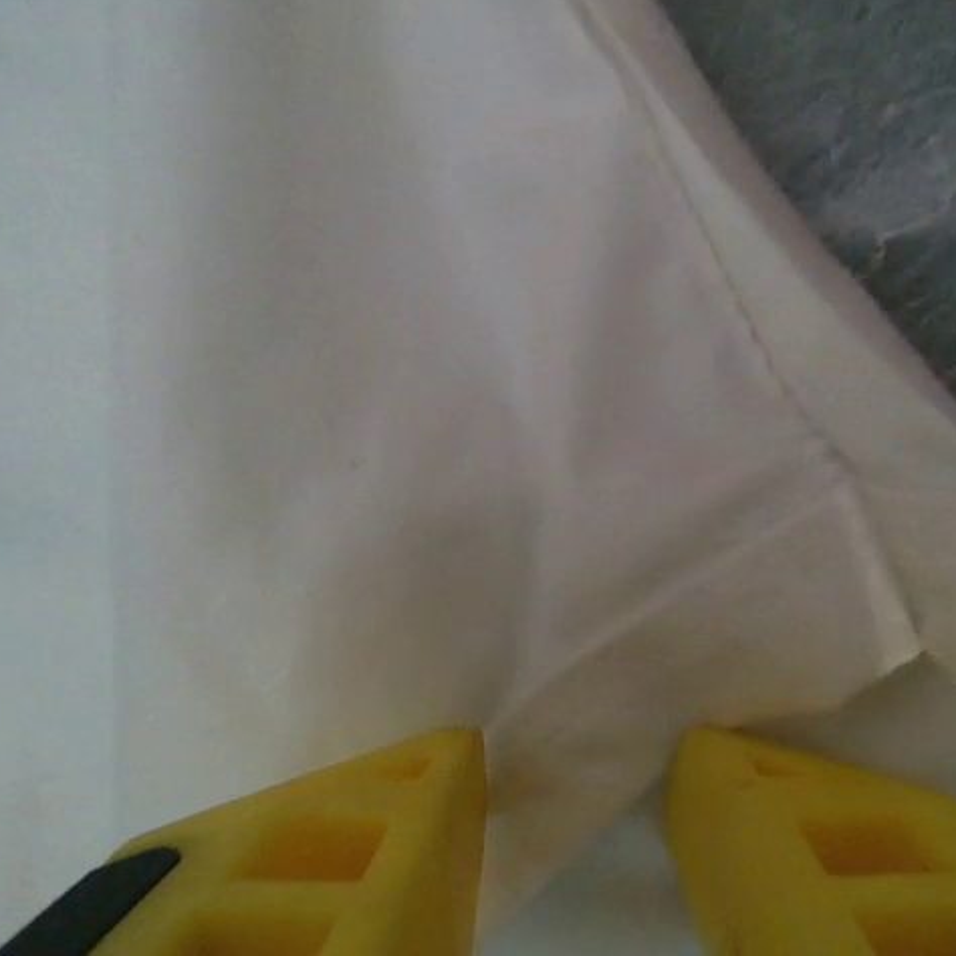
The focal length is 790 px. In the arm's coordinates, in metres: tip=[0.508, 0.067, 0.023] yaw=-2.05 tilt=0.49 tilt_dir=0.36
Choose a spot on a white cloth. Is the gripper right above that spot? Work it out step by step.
White cloth: pixel (408, 382)
Spot straight below the gripper: (592, 761)
Gap right in the image: about -0.023 m
Gap up in the image: about 0.044 m
Image right, in the arm's axes = (cos(yaw), sin(yaw)) = (cos(-2.05), sin(-2.05)) = (-0.461, -0.887)
Image up, in the arm's axes = (-sin(yaw), cos(yaw)) = (0.887, -0.461)
Move = gap right * image right + gap up * image up = -0.023 * (-0.461, -0.887) + 0.044 * (0.887, -0.461) = (0.050, 0.000) m
Goal = tip + move = (0.508, 0.067) + (0.050, 0.000) = (0.558, 0.067) m
Length of the move = sqrt(0.050^2 + 0.000^2) = 0.050 m
Lined up (within 0.02 m)? 0.050 >= 0.02, so no
